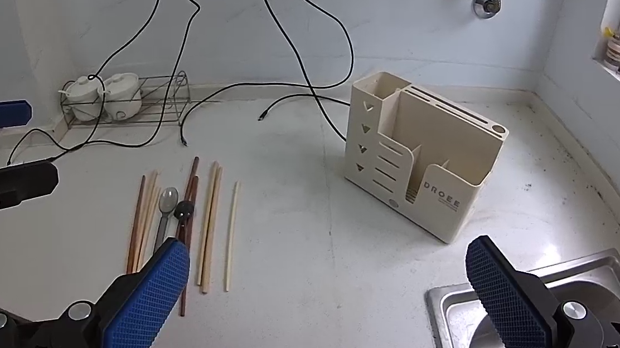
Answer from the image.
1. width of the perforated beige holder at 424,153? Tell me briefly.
Something like 20.7 cm.
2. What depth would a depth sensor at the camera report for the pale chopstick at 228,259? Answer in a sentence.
The pale chopstick at 228,259 sits about 42.4 cm away.
